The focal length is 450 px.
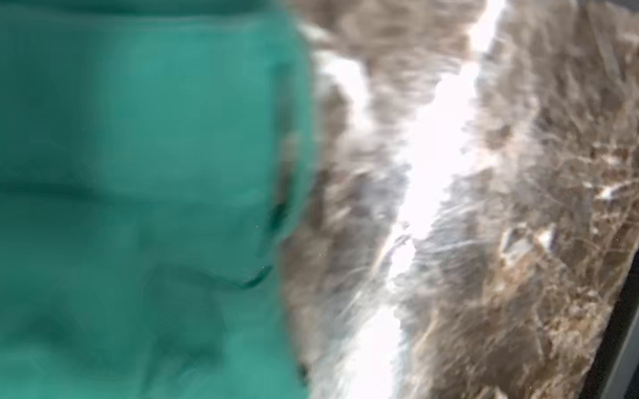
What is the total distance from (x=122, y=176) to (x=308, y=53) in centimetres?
5.1

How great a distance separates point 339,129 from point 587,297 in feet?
0.299

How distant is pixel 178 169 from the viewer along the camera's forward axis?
0.109 m

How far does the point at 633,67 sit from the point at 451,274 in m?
0.070

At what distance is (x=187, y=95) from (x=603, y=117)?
0.108 meters

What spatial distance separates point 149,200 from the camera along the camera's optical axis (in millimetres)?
110

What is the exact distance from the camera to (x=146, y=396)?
119mm

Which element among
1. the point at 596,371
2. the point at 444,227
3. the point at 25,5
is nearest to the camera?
the point at 25,5

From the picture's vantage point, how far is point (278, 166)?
114 mm

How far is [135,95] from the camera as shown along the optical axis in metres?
0.102

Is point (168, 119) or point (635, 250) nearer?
point (168, 119)

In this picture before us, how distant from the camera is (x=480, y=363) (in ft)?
0.449

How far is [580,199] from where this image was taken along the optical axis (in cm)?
12.3

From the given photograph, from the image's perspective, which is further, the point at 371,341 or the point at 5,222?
the point at 371,341

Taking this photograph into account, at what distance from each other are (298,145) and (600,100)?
3.19 inches

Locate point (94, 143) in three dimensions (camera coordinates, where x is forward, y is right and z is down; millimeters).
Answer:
(104, -50, -12)

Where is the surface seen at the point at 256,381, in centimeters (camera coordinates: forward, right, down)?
(12.5, -1.7, 4.6)

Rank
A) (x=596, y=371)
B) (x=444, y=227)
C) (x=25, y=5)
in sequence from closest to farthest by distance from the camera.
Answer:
(x=25, y=5)
(x=444, y=227)
(x=596, y=371)

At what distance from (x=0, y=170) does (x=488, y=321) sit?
0.430ft

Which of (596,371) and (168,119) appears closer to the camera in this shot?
(168,119)

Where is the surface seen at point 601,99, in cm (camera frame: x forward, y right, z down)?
(11.5, 7.5, -2.5)

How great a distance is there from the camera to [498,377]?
0.139 m

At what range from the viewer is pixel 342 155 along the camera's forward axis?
0.114 m
